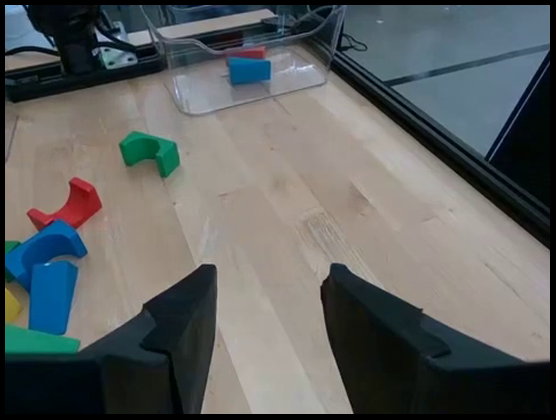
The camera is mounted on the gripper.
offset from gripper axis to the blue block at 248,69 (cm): left by 0.1 / up by 6.0
